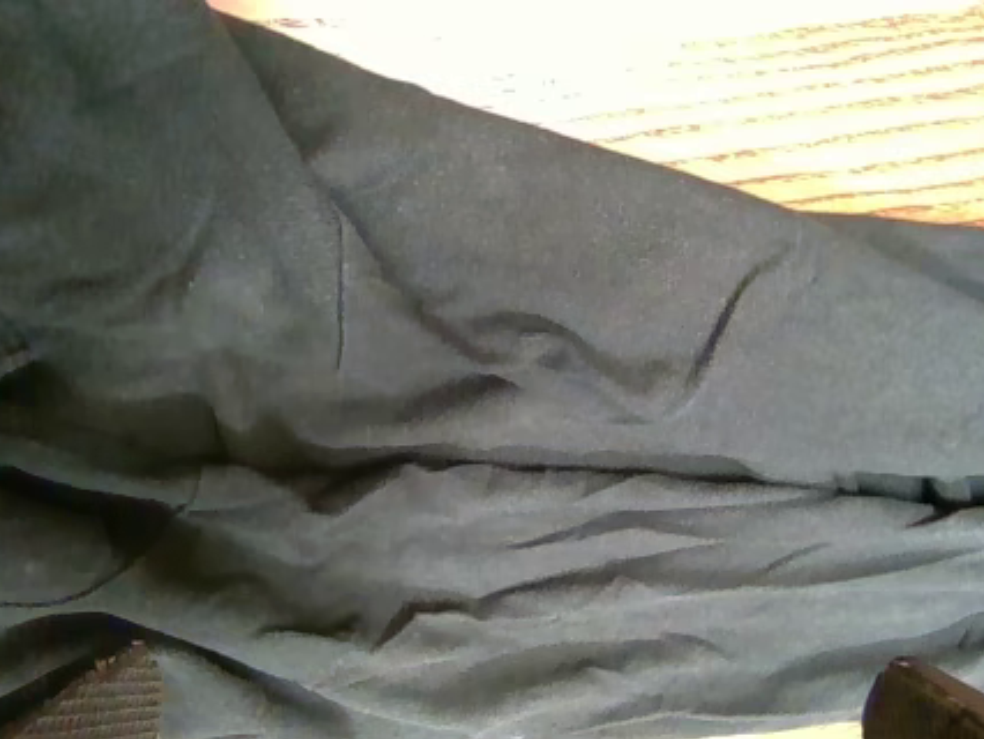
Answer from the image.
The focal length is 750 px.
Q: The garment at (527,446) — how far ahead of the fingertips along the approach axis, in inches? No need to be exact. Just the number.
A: 5
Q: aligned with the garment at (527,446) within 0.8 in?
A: no
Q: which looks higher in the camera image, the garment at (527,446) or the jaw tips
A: the garment at (527,446)
